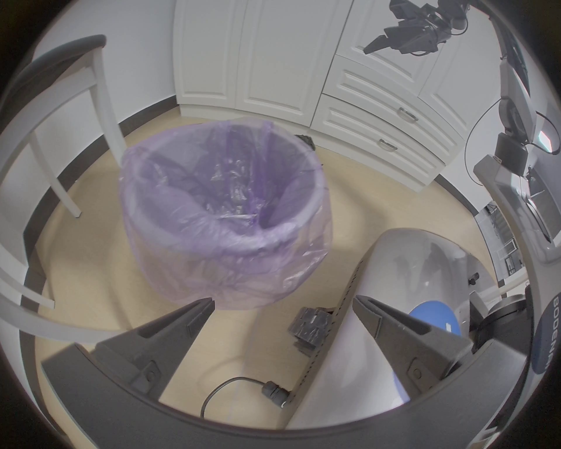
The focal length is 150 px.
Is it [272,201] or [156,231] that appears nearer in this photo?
[156,231]

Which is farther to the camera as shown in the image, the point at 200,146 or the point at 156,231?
the point at 200,146

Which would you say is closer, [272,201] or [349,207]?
[272,201]

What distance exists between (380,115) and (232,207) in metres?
0.739

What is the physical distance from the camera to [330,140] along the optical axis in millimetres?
696

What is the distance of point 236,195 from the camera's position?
260 millimetres

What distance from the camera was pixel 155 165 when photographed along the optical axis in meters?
0.146

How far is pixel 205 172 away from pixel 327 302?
36.5cm

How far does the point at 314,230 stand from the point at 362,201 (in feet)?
1.721

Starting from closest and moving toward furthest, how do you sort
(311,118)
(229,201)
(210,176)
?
(210,176) < (229,201) < (311,118)

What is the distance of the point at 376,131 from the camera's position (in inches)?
22.33

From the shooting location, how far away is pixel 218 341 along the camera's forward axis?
0.772ft

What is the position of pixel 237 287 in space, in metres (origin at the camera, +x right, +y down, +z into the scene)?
(-0.038, 0.056, 0.127)

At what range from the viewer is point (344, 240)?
1.420 ft

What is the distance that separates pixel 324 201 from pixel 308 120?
2.257 feet

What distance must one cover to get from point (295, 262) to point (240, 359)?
10.09 inches

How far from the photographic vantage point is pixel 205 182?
0.722ft

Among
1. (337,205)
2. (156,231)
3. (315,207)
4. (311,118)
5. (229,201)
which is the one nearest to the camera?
(156,231)

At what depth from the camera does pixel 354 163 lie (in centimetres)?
71.9

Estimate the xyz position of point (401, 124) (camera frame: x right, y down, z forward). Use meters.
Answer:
(0.556, -0.460, 0.489)

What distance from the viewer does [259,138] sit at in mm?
215

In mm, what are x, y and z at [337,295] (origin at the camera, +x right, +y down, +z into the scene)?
(142, 173, 336)

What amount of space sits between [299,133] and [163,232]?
0.799 m
